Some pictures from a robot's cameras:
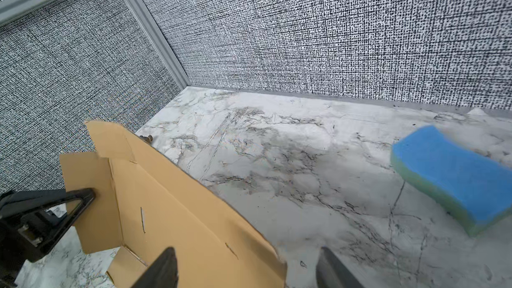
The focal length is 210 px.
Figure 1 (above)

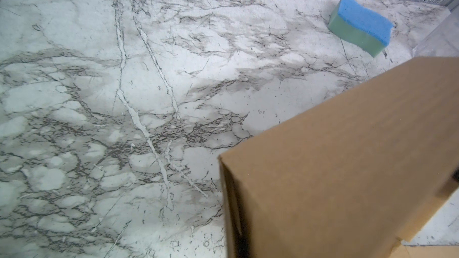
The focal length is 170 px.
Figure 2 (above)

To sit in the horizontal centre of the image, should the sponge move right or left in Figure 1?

Left

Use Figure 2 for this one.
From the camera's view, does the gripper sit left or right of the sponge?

Left

